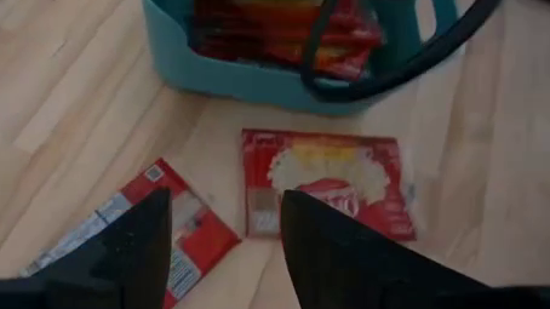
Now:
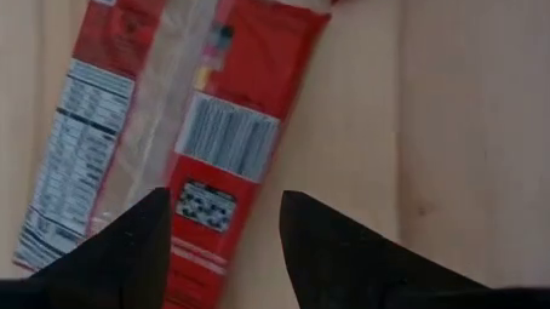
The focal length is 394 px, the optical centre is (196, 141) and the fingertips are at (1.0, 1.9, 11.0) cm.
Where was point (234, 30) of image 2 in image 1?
[201, 224]
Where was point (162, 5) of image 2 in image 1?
[176, 195]
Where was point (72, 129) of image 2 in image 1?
[99, 225]
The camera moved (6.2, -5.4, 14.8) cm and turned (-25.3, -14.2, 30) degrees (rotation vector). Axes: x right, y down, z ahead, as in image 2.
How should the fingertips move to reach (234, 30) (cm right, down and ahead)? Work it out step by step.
Same point in image 1: (201, 224)
Lens distortion: small
Without the rotation = (201, 224) rotated by (25.3, 14.2, -30) degrees = (295, 13)
Parallax in x = 295 - 234 = 61 px
Pixels from centre = 295 - 196 = 99 px
Depth = (focal length · move right - pixels from centre · move ahead) / parallax = (394 · 6.2 - 99 · 14.8) / 61 = (2442.8 - 1465.2) / 61 = 977.6 / 61 = 16.0 cm
Right of the camera = (x - centre x) · depth / focal length = (234 - 196) · 16.0 / 394 = 1.5 cm
Down from the camera = (y - centre y) · depth / focal length = (30 - 141) · 16.0 / 394 = -4.5 cm
Offset = (right, down, depth) - fingertips = (1.5, -4.5, 16.0) - (1.0, 1.9, 11.0) = (0.5, -6.4, 5.0) cm
Between the fingers? no
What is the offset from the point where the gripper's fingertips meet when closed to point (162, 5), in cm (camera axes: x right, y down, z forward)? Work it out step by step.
Same point in image 1: (176, 195)
Lens distortion: small
Without the rotation = (176, 195) rotated by (25.3, 14.2, -30) degrees = (257, 0)
Parallax in x = 257 - 162 = 95 px
Pixels from centre = 257 - 196 = 61 px
Depth = (focal length · move right - pixels from centre · move ahead) / parallax = (394 · 6.2 - 61 · 14.8) / 95 = (2442.8 - 902.8) / 95 = 1540 / 95 = 16.2 cm
Right of the camera = (x - centre x) · depth / focal length = (162 - 196) · 16.2 / 394 = -1.4 cm
Down from the camera = (y - centre y) · depth / focal length = (5 - 141) · 16.2 / 394 = -5.6 cm
Offset = (right, down, depth) - fingertips = (-1.4, -5.6, 16.2) - (1.0, 1.9, 11.0) = (-2.4, -7.5, 5.2) cm
Between the fingers? no
